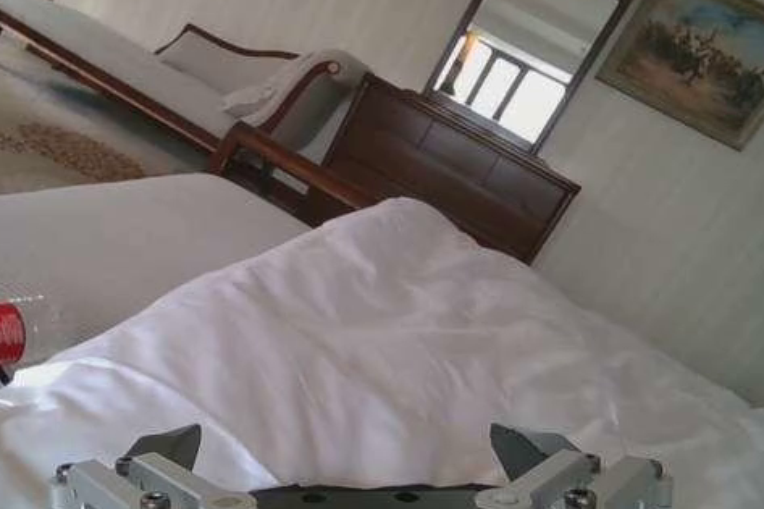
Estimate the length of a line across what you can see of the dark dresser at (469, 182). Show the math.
True span ≈ 114.5 cm
Endpoints: (345, 120), (554, 224)
Span in pixels = √((554 - 345)² + (224 - 120)²) = 233 px
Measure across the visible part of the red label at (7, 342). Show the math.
True span ≈ 5.6 cm
Endpoints: (0, 304), (11, 363)
Span in pixels = √((11 - 0)² + (363 - 304)²) = 60 px
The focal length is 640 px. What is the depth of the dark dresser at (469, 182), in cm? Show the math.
Depth = focal length · true span / span in pixels = 640 · 114.5 / 233 = 314.5 cm
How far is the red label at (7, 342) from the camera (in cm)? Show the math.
Depth = focal length · true span / span in pixels = 640 · 5.6 / 60 = 59.7 cm
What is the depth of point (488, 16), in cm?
332.9
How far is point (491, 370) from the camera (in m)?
0.760
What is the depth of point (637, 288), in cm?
344.0
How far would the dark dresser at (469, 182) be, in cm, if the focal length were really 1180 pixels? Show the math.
Depth = focal length · true span / span in pixels = 1180 · 114.5 / 233 = 579.9 cm
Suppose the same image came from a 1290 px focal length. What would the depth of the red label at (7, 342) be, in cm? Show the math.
Depth = focal length · true span / span in pixels = 1290 · 5.6 / 60 = 120.4 cm
